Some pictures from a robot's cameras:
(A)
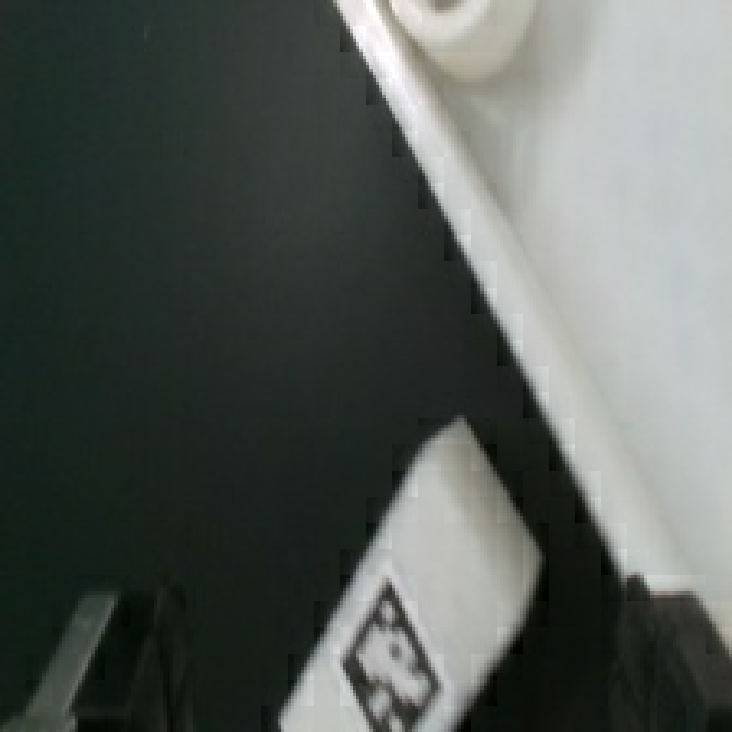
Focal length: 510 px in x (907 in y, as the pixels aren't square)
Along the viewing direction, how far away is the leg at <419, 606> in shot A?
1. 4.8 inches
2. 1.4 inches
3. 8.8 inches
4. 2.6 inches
1. 4.8 inches
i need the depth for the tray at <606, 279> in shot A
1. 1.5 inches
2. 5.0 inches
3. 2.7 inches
2. 5.0 inches
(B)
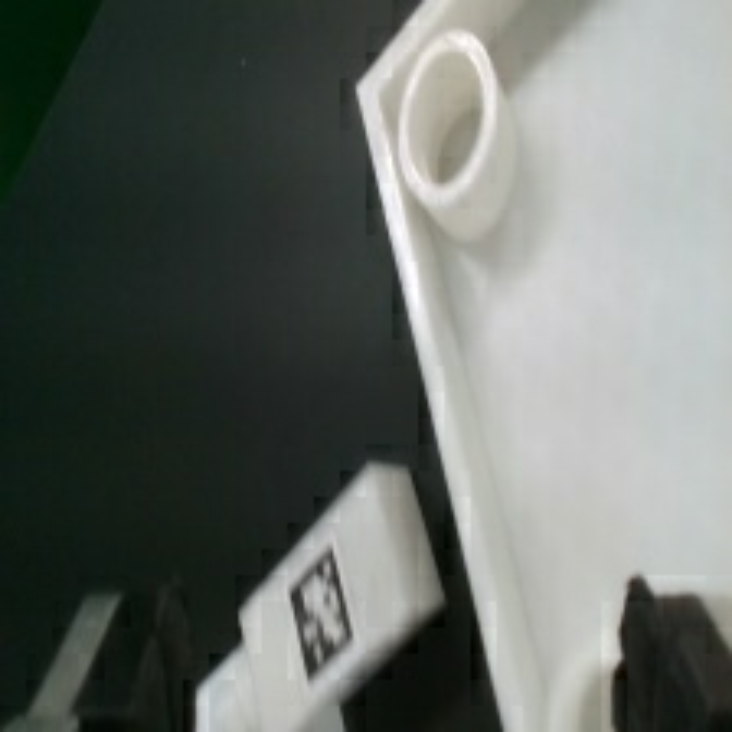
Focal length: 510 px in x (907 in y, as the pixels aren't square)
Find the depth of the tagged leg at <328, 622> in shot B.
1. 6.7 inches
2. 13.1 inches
1. 6.7 inches
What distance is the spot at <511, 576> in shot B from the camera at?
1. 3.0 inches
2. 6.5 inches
2. 6.5 inches
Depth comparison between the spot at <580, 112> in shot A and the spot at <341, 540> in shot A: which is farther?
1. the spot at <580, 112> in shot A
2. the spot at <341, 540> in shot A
2. the spot at <341, 540> in shot A
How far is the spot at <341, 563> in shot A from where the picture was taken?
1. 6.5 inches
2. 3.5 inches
1. 6.5 inches
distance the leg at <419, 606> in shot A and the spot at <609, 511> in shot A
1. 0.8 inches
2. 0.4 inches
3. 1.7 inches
3. 1.7 inches
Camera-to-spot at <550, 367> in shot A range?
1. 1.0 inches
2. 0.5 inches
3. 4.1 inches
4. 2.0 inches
3. 4.1 inches
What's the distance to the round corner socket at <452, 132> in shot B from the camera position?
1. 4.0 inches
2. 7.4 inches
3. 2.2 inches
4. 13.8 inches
2. 7.4 inches
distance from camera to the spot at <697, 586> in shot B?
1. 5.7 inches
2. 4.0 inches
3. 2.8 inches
1. 5.7 inches
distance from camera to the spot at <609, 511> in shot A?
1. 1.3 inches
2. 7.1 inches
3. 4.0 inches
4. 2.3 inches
3. 4.0 inches
